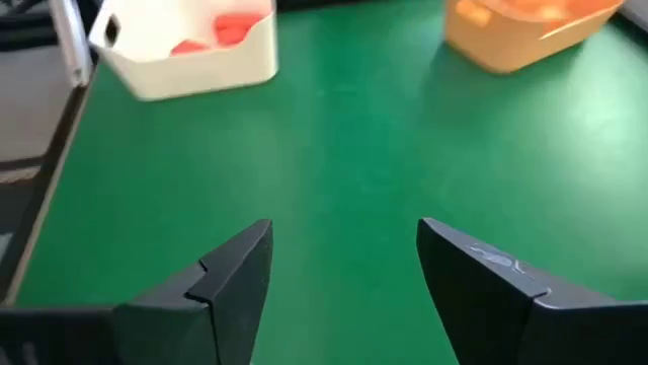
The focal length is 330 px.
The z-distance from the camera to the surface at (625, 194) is 292 mm.
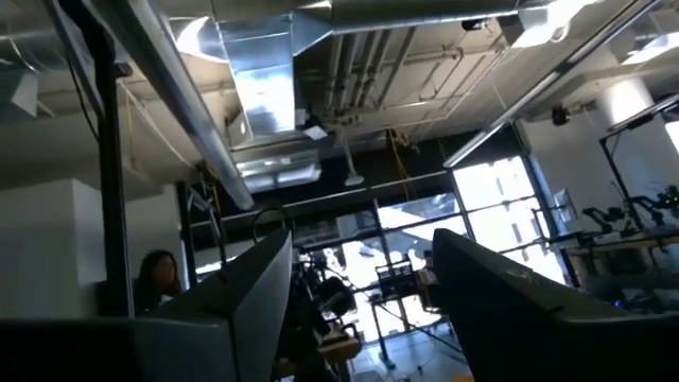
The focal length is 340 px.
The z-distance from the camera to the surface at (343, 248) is 4337 mm.
